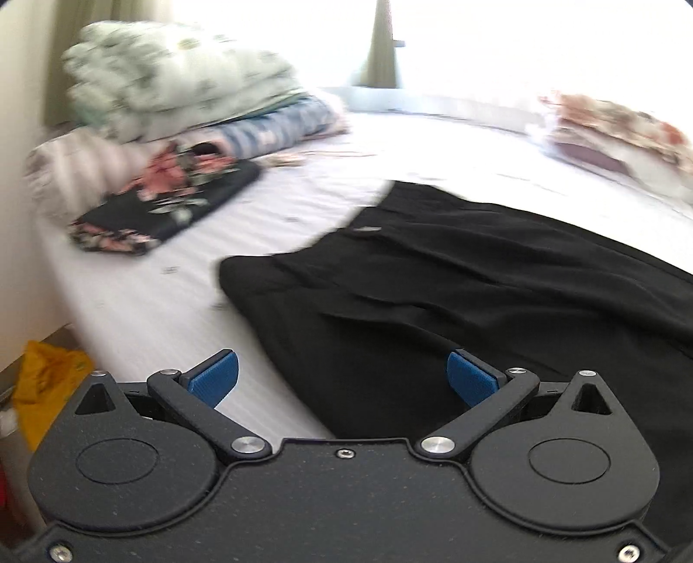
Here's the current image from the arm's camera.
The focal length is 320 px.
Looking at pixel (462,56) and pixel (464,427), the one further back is pixel (462,56).
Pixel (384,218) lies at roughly 14.5 inches from the camera.
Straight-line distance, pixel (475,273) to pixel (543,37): 66.1 inches.
